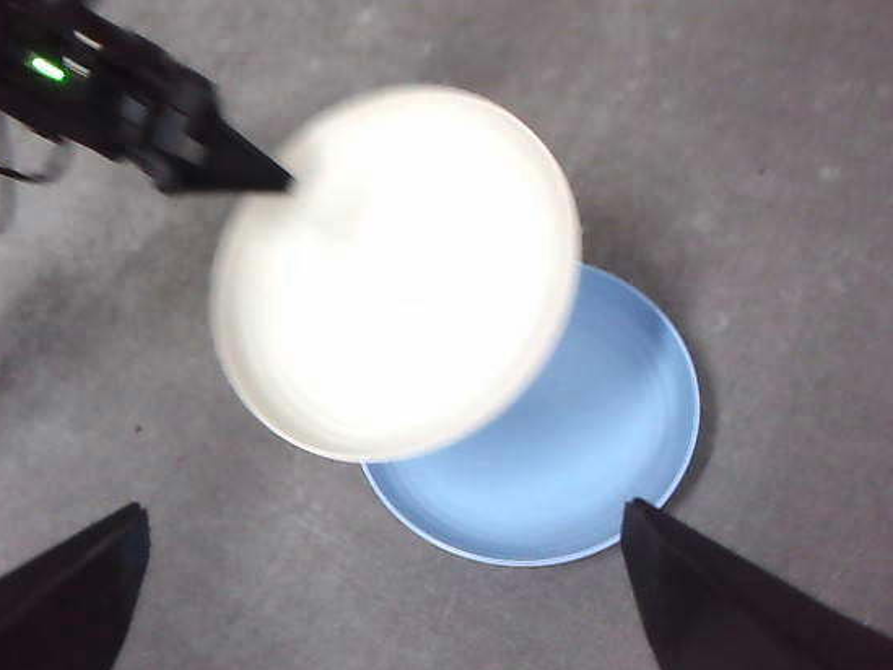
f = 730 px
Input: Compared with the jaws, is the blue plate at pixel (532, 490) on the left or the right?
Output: Right.
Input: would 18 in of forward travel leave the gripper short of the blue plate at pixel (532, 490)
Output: No.
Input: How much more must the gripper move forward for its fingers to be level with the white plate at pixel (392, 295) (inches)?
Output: Around 10.5 in.
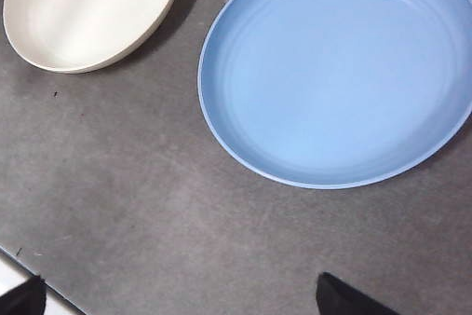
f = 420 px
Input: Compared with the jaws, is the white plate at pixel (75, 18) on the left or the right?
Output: Left.
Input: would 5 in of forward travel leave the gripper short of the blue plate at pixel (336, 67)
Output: Yes.
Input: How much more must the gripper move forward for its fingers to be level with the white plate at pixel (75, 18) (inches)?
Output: Around 14.3 in.
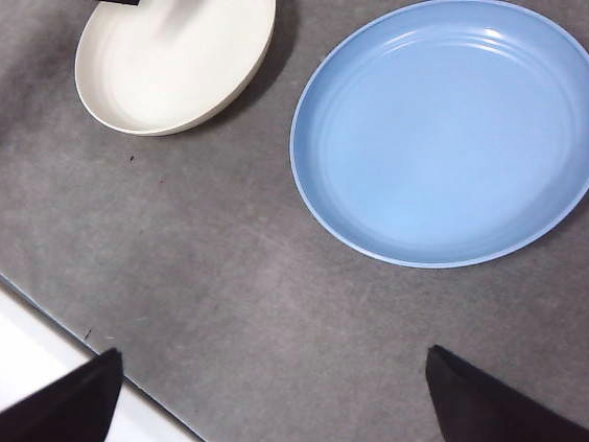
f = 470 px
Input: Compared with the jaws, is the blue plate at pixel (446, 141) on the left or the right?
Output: Right.
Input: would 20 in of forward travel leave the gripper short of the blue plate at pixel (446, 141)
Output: No.
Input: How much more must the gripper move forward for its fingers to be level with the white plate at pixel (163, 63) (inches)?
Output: Around 14.6 in.
